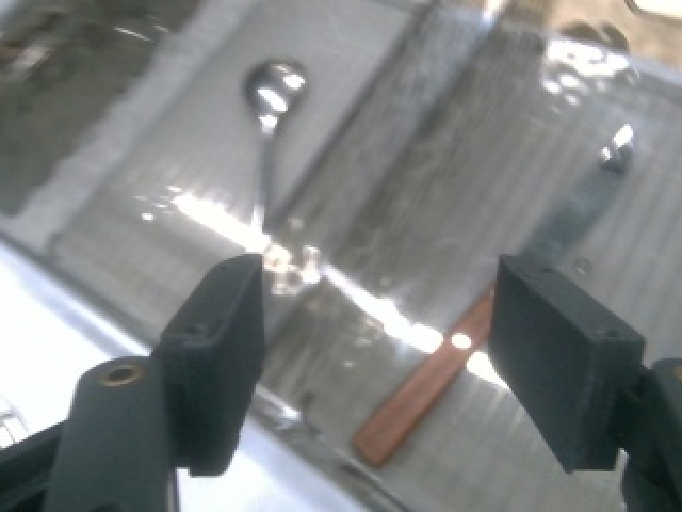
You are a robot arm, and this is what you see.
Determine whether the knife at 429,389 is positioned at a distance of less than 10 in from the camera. Yes
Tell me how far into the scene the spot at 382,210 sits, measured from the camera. 9.5 in
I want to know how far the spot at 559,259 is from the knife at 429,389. 3.4 in
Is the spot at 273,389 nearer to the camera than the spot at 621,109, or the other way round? The spot at 273,389
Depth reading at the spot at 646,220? 8.7 in
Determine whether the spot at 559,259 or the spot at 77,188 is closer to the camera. The spot at 559,259
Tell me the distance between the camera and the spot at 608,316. 2.9 in
